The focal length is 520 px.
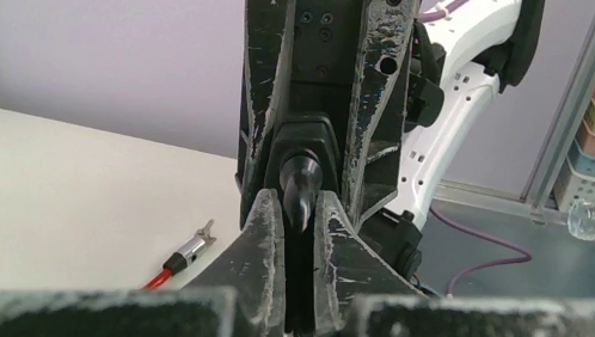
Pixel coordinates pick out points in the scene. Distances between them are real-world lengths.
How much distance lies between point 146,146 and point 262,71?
2.316 ft

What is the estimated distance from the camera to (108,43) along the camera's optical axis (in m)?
0.877

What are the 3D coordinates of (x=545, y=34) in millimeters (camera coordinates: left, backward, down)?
(-356, -716, -193)

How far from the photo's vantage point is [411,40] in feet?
0.741

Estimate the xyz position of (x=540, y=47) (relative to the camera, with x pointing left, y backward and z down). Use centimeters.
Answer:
(-35.4, -72.6, -17.6)

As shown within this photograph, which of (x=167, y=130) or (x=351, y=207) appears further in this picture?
(x=167, y=130)

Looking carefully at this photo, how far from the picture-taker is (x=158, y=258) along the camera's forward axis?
0.672 meters

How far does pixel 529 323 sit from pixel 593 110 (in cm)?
83.0

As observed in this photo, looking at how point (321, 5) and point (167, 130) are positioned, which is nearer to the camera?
point (321, 5)

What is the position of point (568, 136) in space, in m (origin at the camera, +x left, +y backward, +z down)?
(-0.417, -0.775, -0.049)

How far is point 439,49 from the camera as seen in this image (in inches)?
15.67

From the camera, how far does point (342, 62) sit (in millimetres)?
240

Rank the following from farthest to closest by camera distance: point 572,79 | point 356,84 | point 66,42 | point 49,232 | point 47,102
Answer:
1. point 47,102
2. point 66,42
3. point 572,79
4. point 49,232
5. point 356,84

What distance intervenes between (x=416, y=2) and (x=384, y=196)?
9.0 cm

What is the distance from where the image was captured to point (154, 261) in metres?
0.666

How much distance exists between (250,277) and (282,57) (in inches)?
6.08

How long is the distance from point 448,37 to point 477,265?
40.6cm

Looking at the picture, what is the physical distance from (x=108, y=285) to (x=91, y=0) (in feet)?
1.575

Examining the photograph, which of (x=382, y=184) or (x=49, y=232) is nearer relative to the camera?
(x=382, y=184)

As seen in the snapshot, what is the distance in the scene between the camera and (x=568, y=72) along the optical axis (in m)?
0.737

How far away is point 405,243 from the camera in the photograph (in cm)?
53.6

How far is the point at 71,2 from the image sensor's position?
33.47 inches

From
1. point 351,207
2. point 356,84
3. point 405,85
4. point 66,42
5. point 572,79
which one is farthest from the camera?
point 66,42
